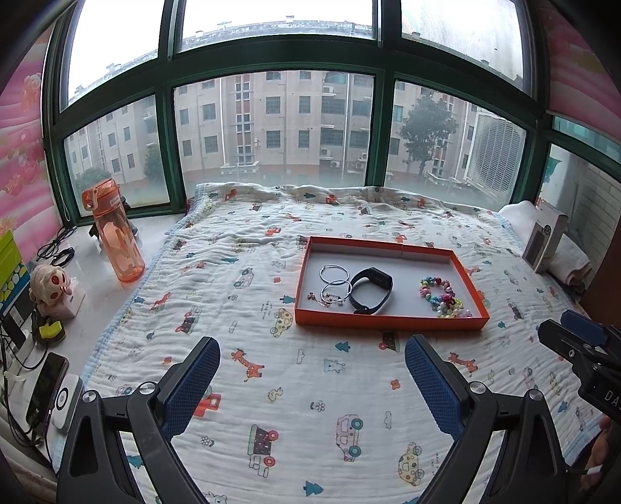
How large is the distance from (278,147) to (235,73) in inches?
10.12

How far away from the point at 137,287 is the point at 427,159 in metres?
0.823

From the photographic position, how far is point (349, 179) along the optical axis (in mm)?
663

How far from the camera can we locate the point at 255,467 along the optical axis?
16.9 centimetres

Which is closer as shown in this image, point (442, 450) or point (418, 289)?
point (442, 450)

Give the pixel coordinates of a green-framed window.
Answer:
(384, 128)

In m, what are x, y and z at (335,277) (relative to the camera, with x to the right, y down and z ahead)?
(0.042, 0.013, 0.406)

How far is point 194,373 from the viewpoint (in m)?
0.077

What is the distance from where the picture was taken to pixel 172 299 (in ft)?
1.150

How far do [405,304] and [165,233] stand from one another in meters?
0.585

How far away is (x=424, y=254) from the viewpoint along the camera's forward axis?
448 mm

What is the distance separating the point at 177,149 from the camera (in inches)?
22.36

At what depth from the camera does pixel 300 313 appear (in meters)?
0.310

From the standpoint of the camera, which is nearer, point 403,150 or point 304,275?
point 304,275

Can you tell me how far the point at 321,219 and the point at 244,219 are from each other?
0.187m

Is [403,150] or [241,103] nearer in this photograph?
[241,103]

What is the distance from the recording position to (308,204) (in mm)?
627

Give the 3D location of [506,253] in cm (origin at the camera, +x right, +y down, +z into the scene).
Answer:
(53.2, -4.4, 48.9)
